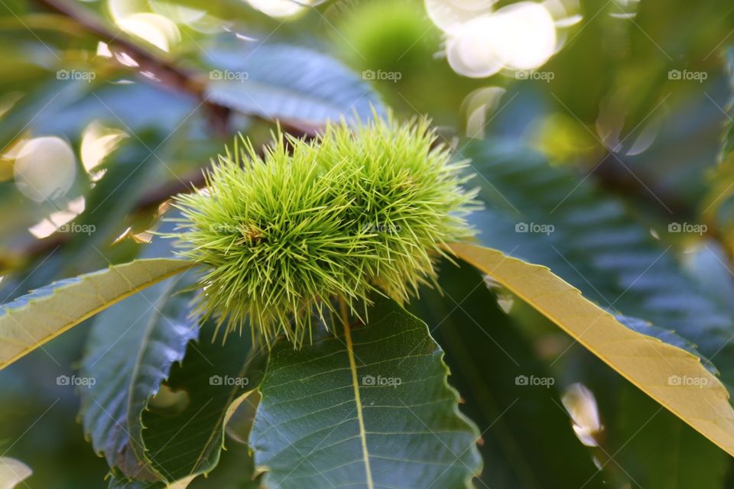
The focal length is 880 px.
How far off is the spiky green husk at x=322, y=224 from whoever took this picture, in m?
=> 0.228 m
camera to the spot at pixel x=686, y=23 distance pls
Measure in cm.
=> 37.2 cm
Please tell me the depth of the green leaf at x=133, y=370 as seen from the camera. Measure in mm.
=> 267 mm
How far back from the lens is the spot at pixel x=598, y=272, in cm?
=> 28.8 cm
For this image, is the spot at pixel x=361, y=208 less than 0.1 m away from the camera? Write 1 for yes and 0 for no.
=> 0
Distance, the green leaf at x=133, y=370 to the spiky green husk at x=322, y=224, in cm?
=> 8.3 cm
